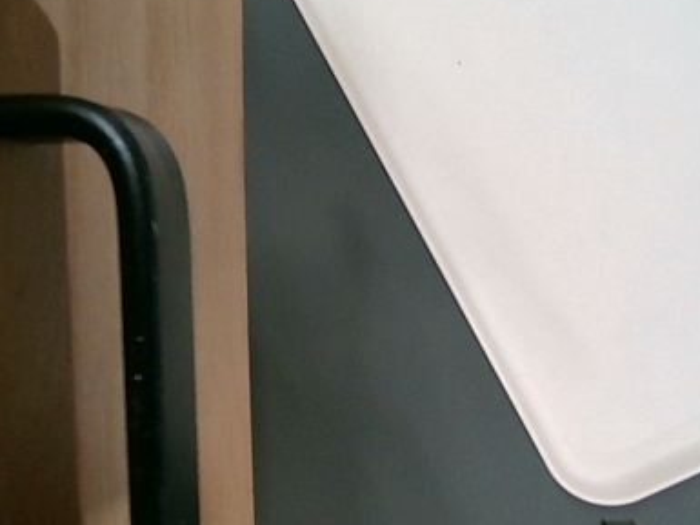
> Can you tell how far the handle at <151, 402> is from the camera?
11.8 cm
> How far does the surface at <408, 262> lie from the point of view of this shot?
38.4 cm
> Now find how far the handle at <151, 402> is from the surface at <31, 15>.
9.0 cm
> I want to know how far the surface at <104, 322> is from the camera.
16.8 cm
